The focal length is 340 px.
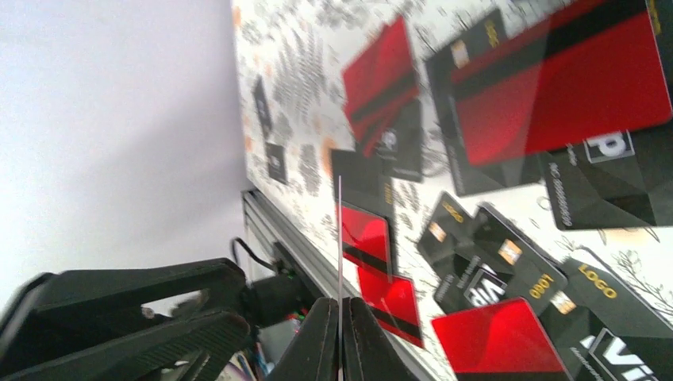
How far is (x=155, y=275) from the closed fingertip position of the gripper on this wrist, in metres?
0.09

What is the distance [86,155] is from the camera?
55.7 cm

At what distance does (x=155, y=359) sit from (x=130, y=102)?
1.877ft

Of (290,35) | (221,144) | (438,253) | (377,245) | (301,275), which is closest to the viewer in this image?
(438,253)

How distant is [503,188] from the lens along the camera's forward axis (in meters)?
0.17

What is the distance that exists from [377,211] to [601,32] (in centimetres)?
18.2

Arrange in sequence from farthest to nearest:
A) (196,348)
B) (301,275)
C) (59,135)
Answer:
(59,135)
(301,275)
(196,348)

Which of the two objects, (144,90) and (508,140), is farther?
(144,90)

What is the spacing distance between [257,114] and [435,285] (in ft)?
1.33

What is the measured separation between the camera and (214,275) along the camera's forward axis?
0.14 metres

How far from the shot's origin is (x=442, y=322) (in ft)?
0.75

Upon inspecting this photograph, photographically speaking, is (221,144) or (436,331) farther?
(221,144)

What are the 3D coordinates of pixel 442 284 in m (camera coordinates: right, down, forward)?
(0.068, 0.060, 0.222)

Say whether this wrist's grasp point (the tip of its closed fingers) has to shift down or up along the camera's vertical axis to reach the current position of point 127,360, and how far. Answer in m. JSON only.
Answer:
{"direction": "down", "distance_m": 0.021}

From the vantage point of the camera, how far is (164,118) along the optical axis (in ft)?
1.96

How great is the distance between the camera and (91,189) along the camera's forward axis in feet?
1.89

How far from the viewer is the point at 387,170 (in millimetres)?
256

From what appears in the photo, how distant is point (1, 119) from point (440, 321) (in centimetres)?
65.1

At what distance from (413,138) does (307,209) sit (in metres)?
0.22

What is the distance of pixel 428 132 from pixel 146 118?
21.44 inches

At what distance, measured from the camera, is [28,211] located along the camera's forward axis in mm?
542

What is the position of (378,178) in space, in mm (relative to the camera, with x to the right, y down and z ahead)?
(32, -11, 268)

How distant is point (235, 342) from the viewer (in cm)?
12.4

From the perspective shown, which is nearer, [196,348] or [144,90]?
[196,348]

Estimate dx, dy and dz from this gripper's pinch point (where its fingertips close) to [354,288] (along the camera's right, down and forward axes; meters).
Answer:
(0.014, 0.060, 0.241)

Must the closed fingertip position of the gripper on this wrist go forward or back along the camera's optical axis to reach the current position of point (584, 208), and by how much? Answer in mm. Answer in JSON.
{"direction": "forward", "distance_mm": 44}

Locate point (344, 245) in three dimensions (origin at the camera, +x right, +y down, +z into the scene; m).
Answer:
(0.006, 0.052, 0.341)
